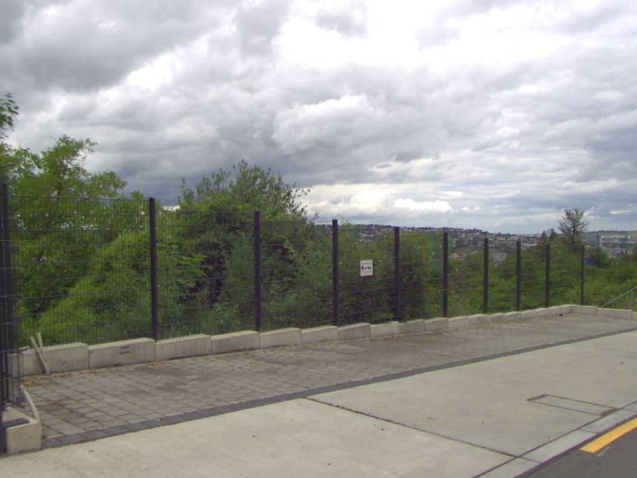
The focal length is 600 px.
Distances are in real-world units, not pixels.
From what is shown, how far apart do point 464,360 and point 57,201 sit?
15449 millimetres

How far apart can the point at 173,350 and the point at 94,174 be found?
15865 millimetres

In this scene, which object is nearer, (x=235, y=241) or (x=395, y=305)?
(x=235, y=241)

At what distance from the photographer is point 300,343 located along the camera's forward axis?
33.7 ft

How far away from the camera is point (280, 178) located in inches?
899

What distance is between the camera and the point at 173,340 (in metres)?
8.57

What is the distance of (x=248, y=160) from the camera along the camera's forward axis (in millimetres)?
23590

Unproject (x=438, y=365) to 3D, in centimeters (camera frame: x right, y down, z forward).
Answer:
(172, 175, 874)

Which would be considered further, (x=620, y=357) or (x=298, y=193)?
(x=298, y=193)

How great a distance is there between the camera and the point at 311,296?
1113 centimetres

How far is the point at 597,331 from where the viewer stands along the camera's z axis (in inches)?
561

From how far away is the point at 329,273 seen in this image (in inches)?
510

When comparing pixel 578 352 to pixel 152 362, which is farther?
pixel 578 352

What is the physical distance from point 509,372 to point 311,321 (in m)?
3.88

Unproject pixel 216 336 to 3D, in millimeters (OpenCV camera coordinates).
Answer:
(-1599, 1450, 9173)

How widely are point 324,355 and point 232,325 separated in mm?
2828

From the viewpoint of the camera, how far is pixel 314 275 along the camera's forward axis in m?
12.0

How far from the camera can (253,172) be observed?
25.1 m

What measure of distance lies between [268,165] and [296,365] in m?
17.5

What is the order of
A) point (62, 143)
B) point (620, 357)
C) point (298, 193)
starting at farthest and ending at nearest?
1. point (298, 193)
2. point (62, 143)
3. point (620, 357)

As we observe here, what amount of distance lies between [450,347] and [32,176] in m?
17.8

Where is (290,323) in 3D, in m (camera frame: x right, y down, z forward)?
(-0.54, 1.52, 11.15)

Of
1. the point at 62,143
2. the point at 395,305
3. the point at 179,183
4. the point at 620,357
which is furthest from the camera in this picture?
the point at 62,143
